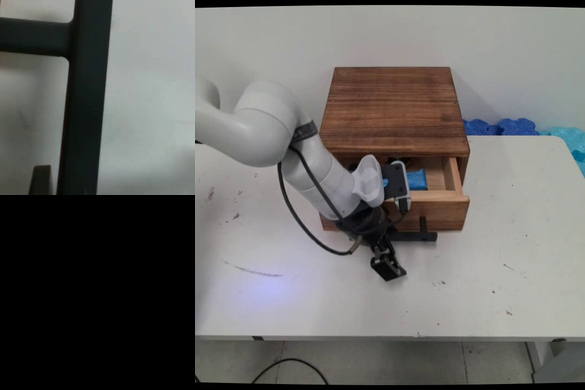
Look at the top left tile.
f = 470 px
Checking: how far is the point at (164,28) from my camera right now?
24.4 cm.
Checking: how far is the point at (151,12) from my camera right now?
24.5 cm.
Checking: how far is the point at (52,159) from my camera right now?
22.9 cm.
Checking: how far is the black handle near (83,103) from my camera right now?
16.7 cm.
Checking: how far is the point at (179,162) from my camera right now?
23.2 cm.
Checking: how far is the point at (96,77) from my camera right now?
16.9 cm.
